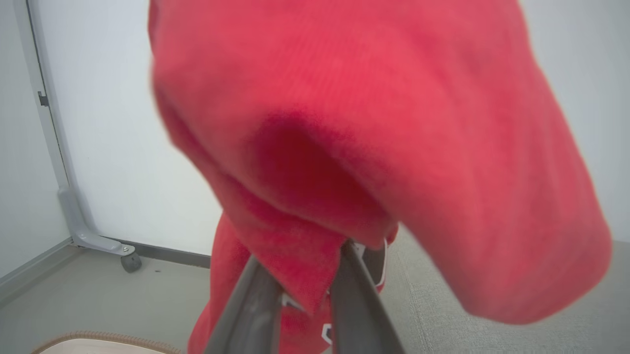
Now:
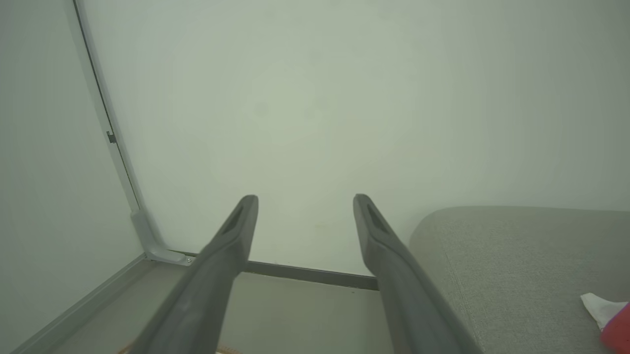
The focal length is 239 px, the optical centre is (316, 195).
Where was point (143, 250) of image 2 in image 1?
[70, 234]
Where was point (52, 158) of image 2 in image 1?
out of view
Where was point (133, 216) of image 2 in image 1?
[60, 194]
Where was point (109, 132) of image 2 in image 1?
[41, 93]
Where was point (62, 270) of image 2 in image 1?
out of view
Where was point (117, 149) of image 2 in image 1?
[49, 113]
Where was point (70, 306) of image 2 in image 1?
out of view
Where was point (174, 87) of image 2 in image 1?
[129, 53]
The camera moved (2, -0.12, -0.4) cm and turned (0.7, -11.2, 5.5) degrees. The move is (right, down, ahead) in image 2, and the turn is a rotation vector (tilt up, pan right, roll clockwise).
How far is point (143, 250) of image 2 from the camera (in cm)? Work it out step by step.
Same point in image 1: (70, 234)
Lens distortion: too large to triangulate
Depth ≈ 82.9 cm
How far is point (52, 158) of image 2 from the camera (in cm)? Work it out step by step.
Same point in image 1: out of view, so can't triangulate
Depth ≈ 56.7 cm
